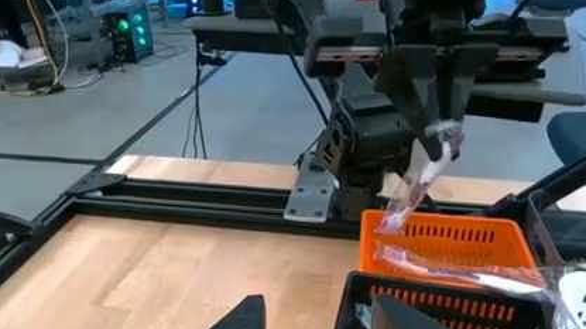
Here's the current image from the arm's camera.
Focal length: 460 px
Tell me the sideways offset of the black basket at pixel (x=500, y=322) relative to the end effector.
Right 171 mm.
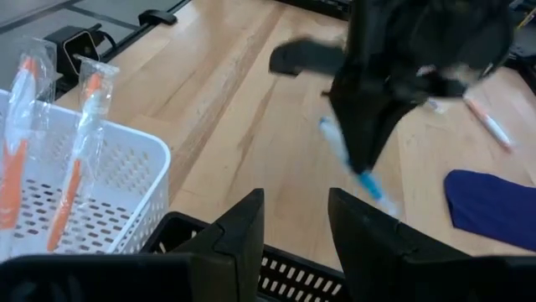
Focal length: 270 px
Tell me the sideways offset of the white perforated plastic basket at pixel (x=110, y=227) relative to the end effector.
Left 144 mm.
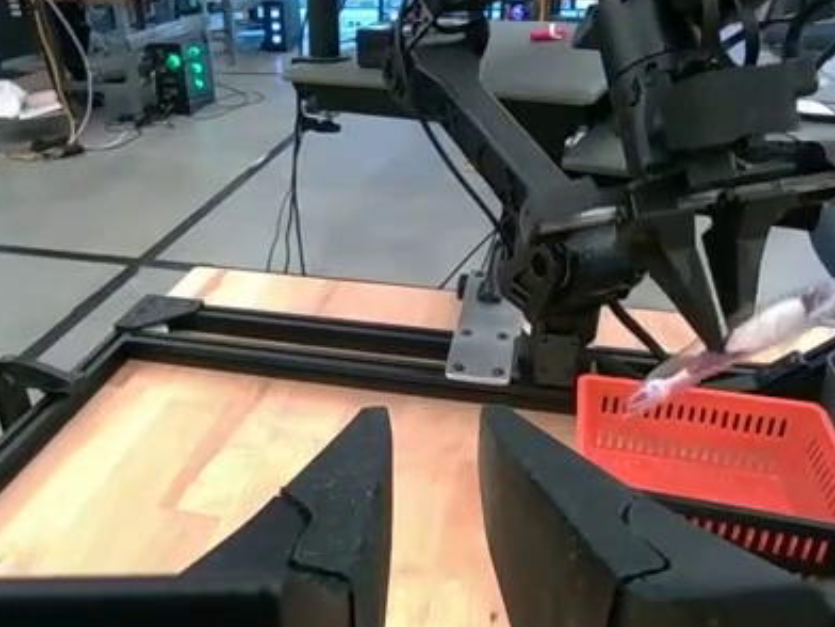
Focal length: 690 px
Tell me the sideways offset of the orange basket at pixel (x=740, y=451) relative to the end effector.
Right 237 mm.
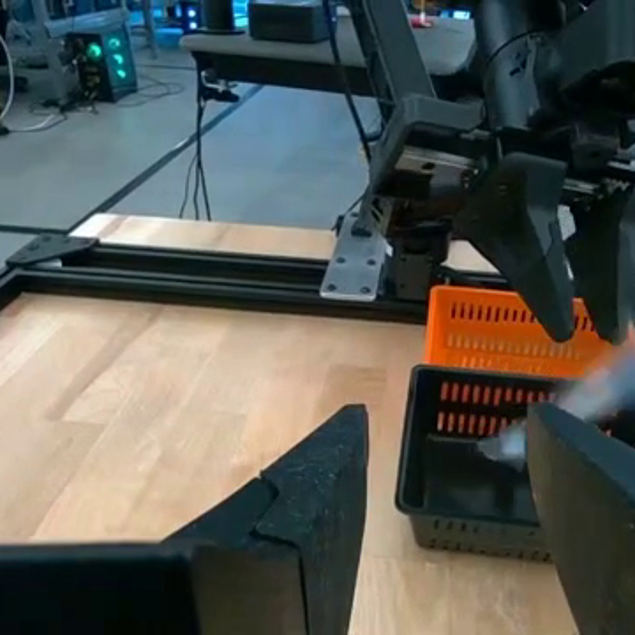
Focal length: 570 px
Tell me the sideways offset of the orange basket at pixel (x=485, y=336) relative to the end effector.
Right 65 mm.
